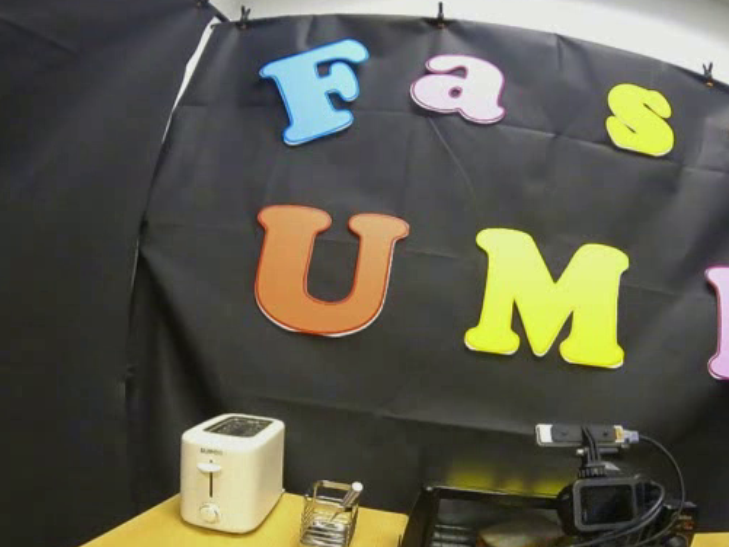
In this image, the depth of the white toaster seen at (230, 472) is roughly 54 cm.
From the lens, the small metal holder seen at (329, 518) is about 53 cm away.
Measured point to point, the oven seen at (428, 544) and the white toaster seen at (230, 472) are 29 cm apart.
Between the oven seen at (428, 544) and the surface at (236, 58), the greater distance from the camera belongs to the surface at (236, 58).
Of the two, the surface at (166, 310) and the surface at (283, 525), the farther is the surface at (166, 310).
Of the surface at (504, 217) and the surface at (233, 502), nearest the camera position is the surface at (233, 502).
